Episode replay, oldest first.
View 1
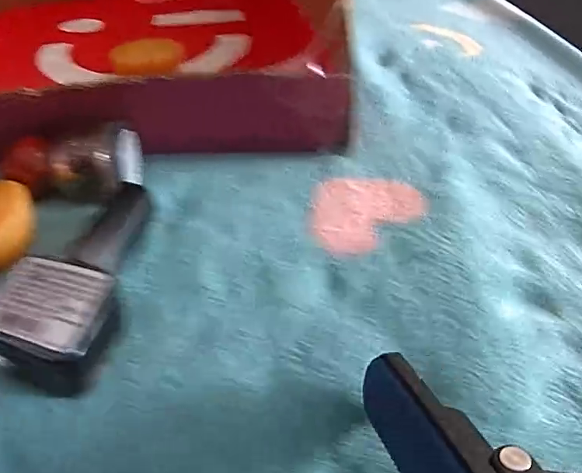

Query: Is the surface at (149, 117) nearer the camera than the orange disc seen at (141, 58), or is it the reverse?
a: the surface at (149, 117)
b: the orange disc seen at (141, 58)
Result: a
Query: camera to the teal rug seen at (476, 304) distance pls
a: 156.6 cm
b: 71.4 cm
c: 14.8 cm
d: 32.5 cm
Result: c
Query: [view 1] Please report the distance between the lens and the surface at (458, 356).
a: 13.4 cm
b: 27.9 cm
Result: a
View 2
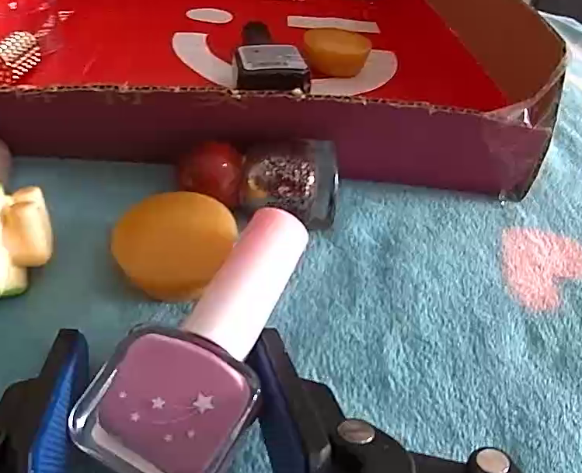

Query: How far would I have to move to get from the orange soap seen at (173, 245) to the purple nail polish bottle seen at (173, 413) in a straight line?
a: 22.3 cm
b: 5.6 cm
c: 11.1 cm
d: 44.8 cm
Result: b
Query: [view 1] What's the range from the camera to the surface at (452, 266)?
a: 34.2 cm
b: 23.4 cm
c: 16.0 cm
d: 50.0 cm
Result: c
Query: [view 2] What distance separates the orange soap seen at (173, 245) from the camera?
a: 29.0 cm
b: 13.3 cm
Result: b
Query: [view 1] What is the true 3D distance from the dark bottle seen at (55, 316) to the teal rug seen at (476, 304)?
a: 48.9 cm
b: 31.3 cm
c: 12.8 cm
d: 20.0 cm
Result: c
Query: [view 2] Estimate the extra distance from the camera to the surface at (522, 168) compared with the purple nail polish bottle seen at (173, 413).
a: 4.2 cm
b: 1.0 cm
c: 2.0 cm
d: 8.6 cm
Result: d
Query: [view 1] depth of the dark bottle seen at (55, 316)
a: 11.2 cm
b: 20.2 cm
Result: a
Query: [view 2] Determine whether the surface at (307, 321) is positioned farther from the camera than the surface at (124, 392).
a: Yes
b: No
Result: a
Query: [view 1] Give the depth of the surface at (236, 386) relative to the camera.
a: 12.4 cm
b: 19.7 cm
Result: a
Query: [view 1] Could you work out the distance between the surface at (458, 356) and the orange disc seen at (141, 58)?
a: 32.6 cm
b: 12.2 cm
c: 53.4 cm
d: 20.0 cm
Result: d
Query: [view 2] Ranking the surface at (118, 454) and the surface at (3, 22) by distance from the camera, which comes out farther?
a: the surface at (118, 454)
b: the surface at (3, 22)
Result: b
